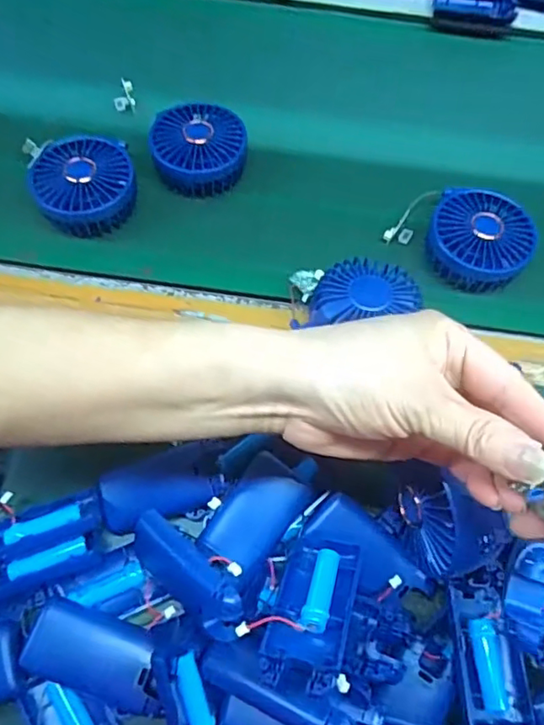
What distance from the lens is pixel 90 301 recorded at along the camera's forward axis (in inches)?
18.86

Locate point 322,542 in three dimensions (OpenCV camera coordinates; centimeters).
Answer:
(3.2, 11.6, 37.2)

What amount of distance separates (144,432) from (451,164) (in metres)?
0.600

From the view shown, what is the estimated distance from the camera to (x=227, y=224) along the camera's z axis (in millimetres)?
833

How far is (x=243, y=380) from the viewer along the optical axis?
0.837 ft

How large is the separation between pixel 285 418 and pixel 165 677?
17.7cm

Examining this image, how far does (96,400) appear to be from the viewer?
27.1 centimetres

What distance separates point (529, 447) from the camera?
0.767 ft

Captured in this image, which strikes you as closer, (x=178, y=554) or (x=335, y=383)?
(x=335, y=383)

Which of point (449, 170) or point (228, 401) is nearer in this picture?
point (228, 401)

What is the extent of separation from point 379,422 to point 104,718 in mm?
265

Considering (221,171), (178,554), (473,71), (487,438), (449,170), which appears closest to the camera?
(487,438)

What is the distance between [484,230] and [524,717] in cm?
34.9

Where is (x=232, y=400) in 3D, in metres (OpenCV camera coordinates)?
(-0.018, 0.017, 0.261)

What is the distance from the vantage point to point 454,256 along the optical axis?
18.49 inches

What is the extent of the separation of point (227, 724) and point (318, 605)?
100 mm

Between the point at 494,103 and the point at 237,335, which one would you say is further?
the point at 494,103

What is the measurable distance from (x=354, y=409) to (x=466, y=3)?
0.601 metres

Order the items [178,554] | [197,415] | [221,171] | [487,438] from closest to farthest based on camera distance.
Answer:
[487,438] < [197,415] < [178,554] < [221,171]

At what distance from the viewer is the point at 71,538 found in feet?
1.235

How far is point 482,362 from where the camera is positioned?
25.5cm

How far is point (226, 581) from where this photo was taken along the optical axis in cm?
33.0

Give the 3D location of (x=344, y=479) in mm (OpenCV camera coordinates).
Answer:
(53, 86, 424)
